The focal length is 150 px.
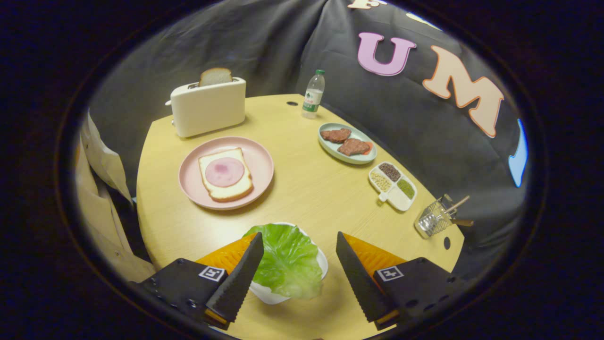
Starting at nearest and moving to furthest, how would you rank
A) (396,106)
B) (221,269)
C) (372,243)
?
1. (221,269)
2. (372,243)
3. (396,106)

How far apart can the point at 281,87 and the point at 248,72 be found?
250 mm

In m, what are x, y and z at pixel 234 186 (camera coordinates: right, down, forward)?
(-0.129, 0.021, 0.257)

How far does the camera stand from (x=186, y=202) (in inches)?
8.96

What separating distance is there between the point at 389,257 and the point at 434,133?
57.5cm

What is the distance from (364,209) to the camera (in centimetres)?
32.1

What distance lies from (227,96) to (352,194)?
16.97 inches

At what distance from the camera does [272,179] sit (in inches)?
12.76

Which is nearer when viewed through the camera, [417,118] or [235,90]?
[235,90]

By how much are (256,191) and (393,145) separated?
593 mm

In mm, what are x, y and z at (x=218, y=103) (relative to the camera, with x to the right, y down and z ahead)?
(-234, -221, 318)

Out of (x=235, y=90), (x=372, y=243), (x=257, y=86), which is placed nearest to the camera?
(x=372, y=243)

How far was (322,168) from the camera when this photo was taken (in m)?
0.39

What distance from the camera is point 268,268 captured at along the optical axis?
0.544 ft

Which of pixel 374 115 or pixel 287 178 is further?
pixel 374 115

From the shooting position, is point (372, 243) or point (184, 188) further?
point (372, 243)

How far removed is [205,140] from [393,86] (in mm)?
707

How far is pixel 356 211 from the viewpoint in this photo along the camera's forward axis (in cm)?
31.4

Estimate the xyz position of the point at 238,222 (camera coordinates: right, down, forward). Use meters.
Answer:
(-0.117, 0.091, 0.238)

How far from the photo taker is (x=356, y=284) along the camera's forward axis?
0.07m

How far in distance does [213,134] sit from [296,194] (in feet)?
1.04

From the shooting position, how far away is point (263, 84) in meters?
0.75

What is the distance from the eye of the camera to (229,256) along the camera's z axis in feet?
0.29
